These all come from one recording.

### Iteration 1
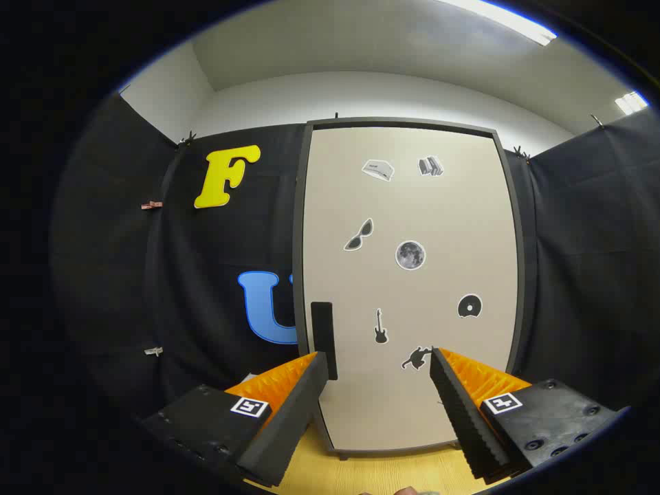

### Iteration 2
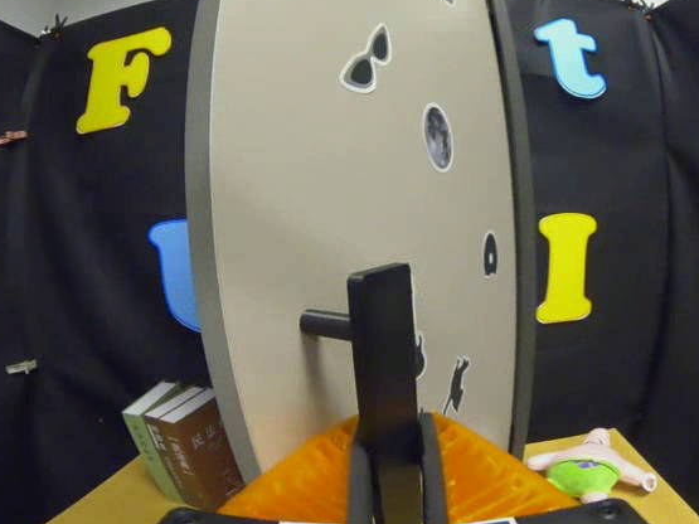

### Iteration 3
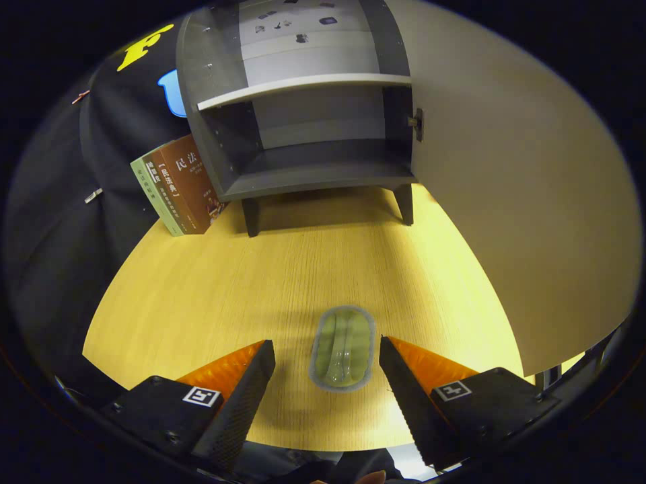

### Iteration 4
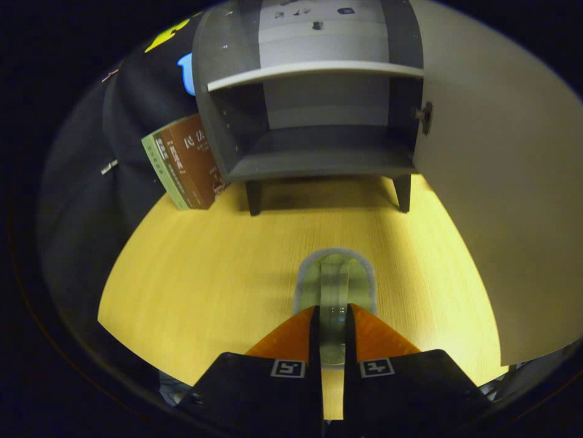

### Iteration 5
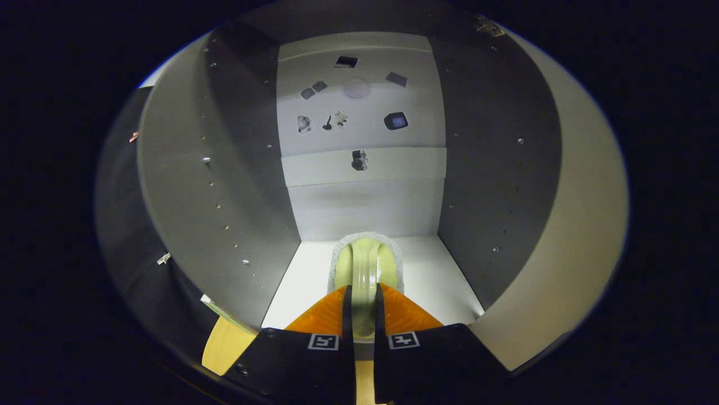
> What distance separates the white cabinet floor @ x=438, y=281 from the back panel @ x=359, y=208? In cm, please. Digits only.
23.9
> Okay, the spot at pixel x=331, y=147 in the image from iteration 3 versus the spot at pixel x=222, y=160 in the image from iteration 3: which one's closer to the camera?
spot at pixel x=222, y=160 in the image from iteration 3
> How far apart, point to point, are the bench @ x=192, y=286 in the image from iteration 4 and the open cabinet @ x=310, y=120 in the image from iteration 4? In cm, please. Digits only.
57.8
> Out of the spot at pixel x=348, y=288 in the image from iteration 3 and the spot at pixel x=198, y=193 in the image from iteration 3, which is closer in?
spot at pixel x=348, y=288 in the image from iteration 3
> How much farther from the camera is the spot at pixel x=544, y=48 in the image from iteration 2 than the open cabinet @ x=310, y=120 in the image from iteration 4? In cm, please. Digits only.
26.3
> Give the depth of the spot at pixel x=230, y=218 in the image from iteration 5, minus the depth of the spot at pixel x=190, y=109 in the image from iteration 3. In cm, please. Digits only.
-3.6
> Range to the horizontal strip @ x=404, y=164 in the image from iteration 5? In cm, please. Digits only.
36.4
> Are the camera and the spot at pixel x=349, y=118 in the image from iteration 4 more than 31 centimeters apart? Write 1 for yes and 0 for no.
1
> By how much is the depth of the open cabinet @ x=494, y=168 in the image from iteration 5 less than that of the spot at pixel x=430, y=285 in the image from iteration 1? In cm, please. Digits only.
8.7
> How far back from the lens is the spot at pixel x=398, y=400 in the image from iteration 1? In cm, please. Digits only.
27.0
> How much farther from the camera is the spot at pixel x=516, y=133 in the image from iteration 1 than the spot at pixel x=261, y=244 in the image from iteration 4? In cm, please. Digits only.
61.3
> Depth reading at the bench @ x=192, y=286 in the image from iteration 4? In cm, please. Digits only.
33.5
